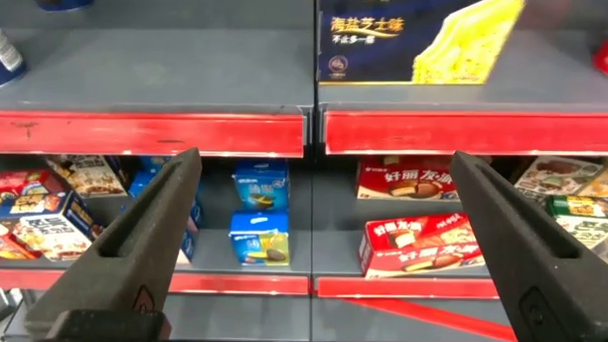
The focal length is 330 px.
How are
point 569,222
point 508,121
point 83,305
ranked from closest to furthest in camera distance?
1. point 83,305
2. point 508,121
3. point 569,222

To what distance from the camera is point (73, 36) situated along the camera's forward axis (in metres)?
0.347

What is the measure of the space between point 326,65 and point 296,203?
408 millimetres

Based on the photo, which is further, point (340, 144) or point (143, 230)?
point (340, 144)

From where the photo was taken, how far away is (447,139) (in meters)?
0.274

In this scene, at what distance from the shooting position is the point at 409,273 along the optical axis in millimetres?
553

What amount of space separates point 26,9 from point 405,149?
0.465m

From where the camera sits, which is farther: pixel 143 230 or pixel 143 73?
pixel 143 73

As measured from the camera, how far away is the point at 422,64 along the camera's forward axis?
269mm

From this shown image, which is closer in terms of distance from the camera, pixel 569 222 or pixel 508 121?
pixel 508 121

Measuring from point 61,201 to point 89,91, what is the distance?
0.293 meters

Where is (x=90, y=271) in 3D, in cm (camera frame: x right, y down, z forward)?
(-4.7, 2.2, 7.2)

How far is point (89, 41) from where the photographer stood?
13.40 inches

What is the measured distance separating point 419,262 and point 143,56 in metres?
0.477

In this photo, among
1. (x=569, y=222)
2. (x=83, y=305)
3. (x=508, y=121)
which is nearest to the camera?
(x=83, y=305)

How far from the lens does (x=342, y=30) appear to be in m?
0.249

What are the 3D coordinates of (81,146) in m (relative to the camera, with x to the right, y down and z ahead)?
(-0.193, -0.021, 0.283)

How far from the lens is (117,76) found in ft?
0.984

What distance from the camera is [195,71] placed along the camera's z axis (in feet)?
0.984

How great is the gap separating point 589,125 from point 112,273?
0.346 meters

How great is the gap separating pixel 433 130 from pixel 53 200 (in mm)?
538

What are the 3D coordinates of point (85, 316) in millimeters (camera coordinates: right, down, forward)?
(-41, 27, 61)

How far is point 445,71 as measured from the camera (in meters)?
0.273
